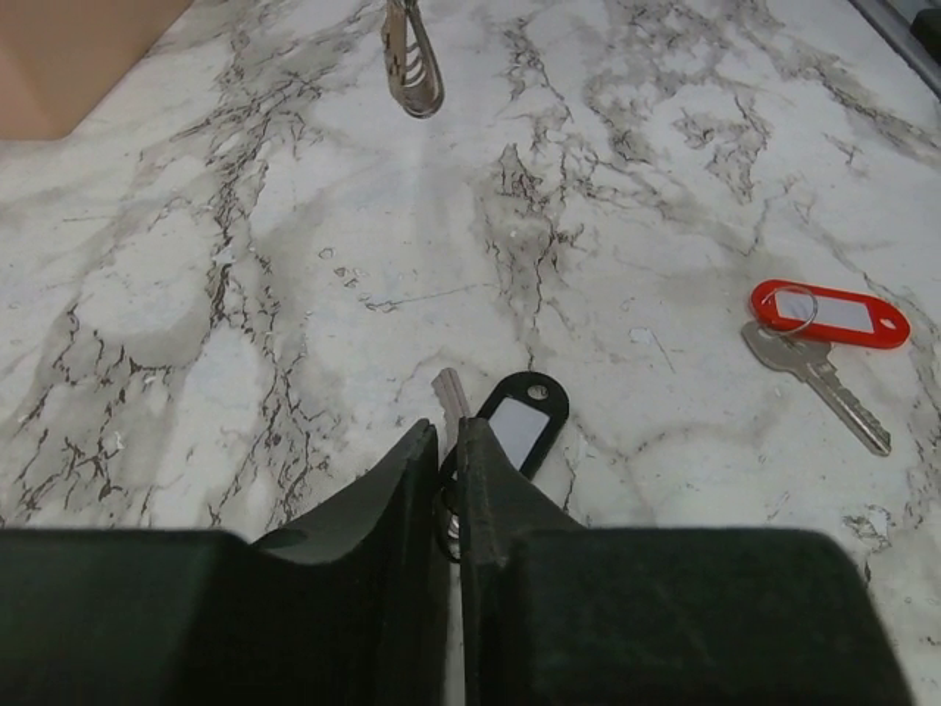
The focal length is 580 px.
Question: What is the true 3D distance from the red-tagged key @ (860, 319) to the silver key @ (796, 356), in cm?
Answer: 2.8 centimeters

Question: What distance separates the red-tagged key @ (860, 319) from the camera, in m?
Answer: 0.183 meters

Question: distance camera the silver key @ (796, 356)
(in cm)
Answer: 17.6 centimeters

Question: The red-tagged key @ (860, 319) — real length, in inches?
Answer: 1.9 inches

